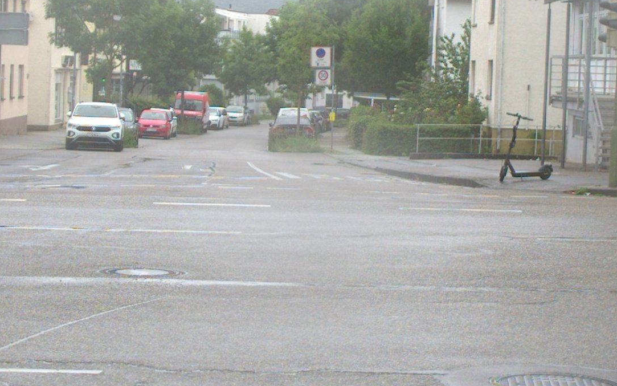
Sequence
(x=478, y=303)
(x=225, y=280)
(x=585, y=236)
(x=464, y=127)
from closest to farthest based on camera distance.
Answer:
1. (x=478, y=303)
2. (x=225, y=280)
3. (x=585, y=236)
4. (x=464, y=127)

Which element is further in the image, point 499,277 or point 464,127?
point 464,127

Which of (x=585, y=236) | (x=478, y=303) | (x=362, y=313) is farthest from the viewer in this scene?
(x=585, y=236)

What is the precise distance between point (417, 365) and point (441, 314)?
249 cm

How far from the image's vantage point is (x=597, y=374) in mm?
12080

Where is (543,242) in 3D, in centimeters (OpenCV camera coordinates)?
(242, 51, 2027)

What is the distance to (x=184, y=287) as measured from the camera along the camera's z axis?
16.0 meters

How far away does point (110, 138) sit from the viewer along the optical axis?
61.6m

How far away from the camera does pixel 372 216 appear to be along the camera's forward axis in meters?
22.5

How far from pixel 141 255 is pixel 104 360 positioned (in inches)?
234

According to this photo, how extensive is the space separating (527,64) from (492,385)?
2335 inches

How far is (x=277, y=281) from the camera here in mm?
16762

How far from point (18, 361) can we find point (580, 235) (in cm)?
1005

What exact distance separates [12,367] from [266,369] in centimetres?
155

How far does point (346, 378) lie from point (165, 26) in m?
62.2

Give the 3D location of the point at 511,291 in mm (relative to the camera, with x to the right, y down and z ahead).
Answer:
(1683, 810, 16281)

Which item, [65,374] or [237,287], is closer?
[65,374]

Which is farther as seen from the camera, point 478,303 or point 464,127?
point 464,127

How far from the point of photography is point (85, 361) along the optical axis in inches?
478

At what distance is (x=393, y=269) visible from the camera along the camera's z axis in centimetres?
1731

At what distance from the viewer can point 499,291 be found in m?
16.4

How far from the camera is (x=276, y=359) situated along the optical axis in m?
12.4

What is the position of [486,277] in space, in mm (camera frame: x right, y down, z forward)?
(1545, 732, 17035)
